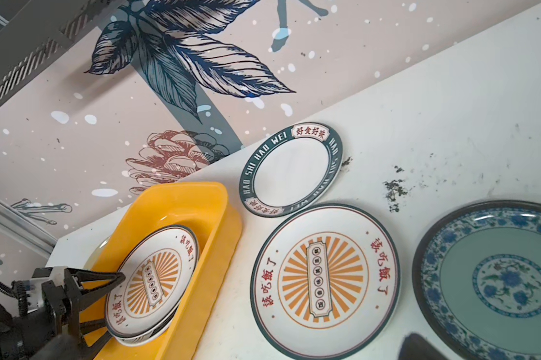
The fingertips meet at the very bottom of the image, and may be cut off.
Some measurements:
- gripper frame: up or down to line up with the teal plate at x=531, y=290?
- down
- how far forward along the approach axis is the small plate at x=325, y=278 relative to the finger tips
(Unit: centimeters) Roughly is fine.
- approximately 22 cm
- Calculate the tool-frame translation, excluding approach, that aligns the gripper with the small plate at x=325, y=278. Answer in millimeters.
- right: 105 mm; down: 197 mm
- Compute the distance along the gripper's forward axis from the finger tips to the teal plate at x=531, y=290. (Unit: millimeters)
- approximately 136 mm
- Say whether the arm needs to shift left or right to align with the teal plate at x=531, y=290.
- right
